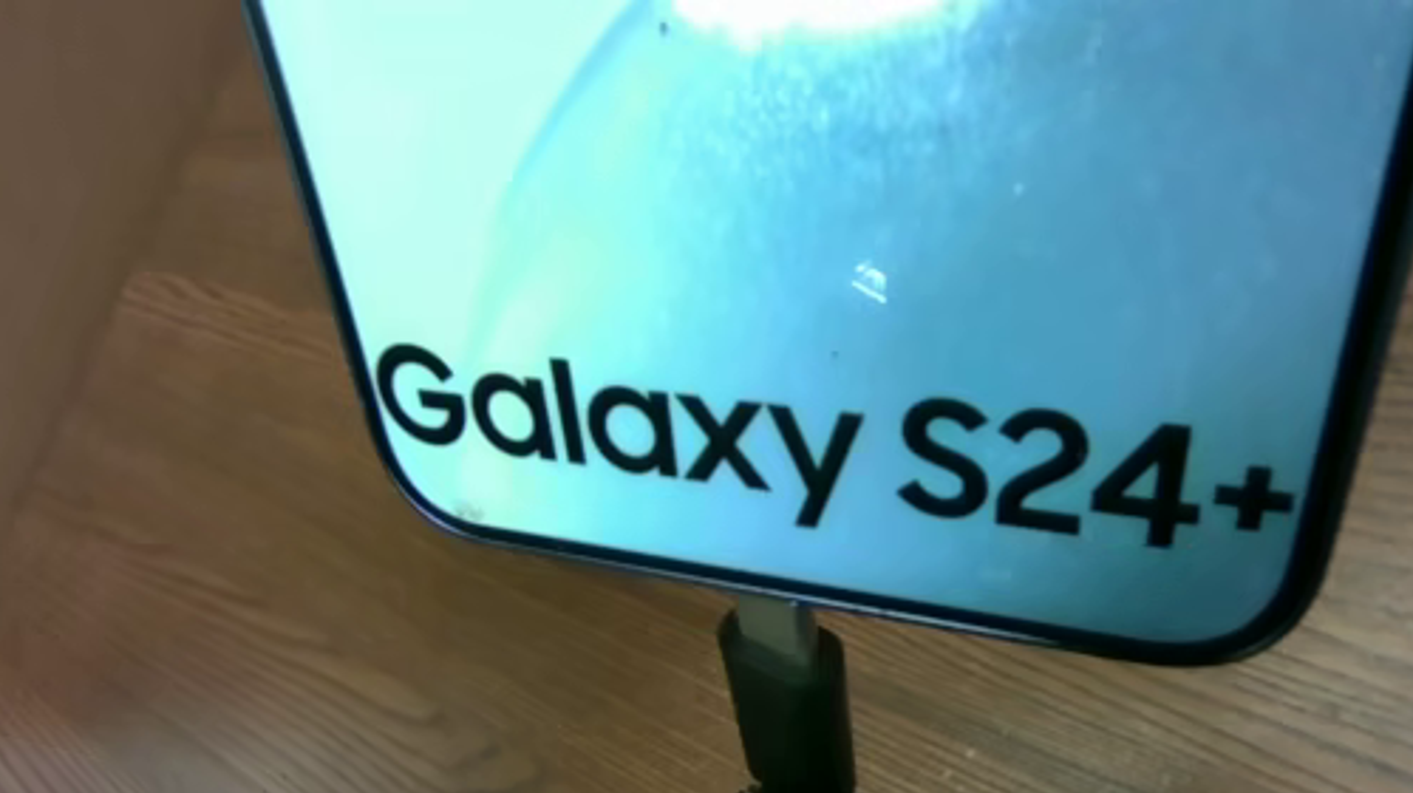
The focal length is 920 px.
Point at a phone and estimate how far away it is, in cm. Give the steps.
Location: (865, 298)
Edge pixels: (344, 332), (1388, 332)
Apparent span = 1388 - 344 = 1044 px
Physical span: about 7.3 cm
Distance = focal length * physical span / apparent span = 920 * 7.3 / 1044 = 6.4 cm
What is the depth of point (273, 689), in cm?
48.4
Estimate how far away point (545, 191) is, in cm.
6.2
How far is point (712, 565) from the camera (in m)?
0.072
